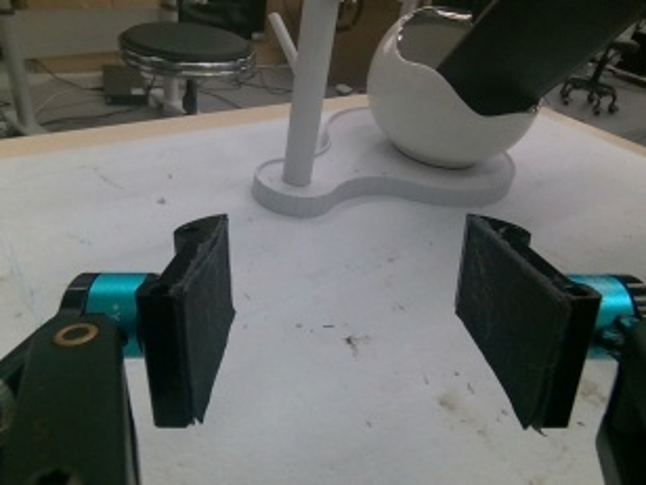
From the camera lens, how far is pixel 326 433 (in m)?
0.180

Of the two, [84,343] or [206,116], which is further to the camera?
[206,116]

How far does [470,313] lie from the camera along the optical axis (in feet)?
0.344

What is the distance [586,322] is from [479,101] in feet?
0.923

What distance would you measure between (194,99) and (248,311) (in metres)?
1.026

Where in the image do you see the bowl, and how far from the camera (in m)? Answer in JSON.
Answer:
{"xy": [433, 114], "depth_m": 0.327}

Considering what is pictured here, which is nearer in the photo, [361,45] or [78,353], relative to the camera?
[78,353]

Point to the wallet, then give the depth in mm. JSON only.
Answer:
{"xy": [531, 43], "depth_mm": 280}

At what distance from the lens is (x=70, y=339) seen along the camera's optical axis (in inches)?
2.57

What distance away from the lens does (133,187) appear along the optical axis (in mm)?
301

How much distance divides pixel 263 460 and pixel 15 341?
11.8 cm

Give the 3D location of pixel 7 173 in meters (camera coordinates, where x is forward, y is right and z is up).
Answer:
(0.290, -0.207, 0.045)

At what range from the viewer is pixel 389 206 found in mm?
336

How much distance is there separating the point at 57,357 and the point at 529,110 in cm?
35.4

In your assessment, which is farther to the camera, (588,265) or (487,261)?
(588,265)

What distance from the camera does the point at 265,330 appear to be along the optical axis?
0.716 feet

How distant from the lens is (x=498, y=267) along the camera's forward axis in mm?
92

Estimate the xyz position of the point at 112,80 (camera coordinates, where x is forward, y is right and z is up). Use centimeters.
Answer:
(210.9, -99.5, 76.2)

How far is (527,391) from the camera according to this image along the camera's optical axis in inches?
3.20
